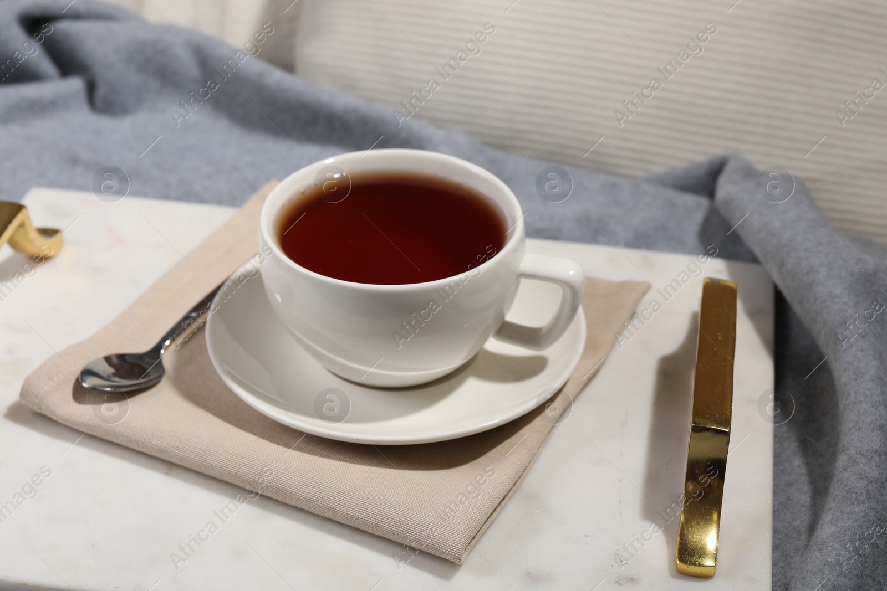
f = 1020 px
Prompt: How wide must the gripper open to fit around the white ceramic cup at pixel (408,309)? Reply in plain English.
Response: The physical width of the white ceramic cup at pixel (408,309) comes out to 8.9 cm.

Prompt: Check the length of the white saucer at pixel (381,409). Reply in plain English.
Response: The overall length of the white saucer at pixel (381,409) works out to 13.7 cm.

